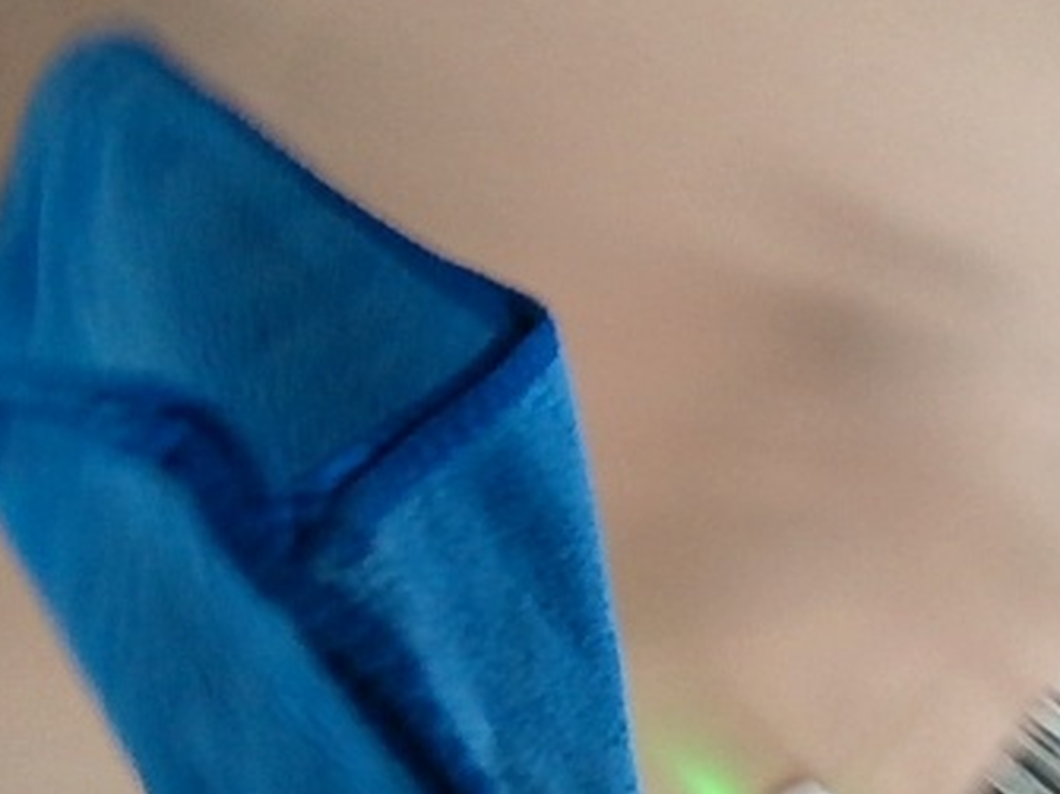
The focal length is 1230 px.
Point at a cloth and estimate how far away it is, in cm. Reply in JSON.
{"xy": [267, 438], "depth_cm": 15.5}
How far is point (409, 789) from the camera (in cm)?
14.4
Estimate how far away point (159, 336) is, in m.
0.17
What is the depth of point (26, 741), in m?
0.54
